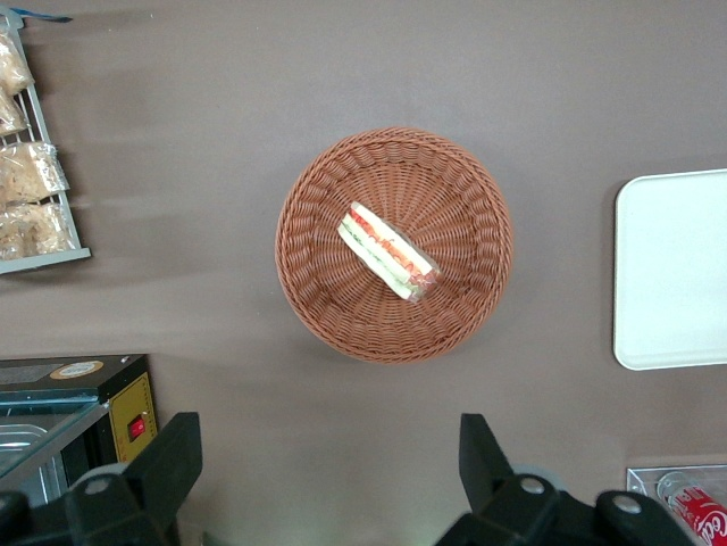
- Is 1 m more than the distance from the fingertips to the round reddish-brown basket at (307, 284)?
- yes
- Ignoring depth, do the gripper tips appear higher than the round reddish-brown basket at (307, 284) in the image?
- no
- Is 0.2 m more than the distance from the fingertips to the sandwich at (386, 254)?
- no
